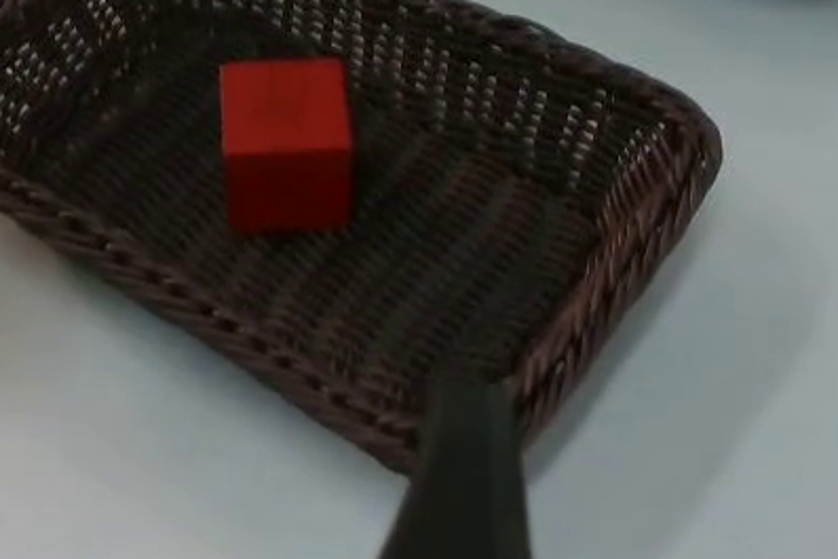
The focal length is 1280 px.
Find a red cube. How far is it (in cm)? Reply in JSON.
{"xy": [286, 106], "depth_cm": 49.8}
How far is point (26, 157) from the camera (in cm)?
54.7
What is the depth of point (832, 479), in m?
0.45
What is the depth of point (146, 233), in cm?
51.8
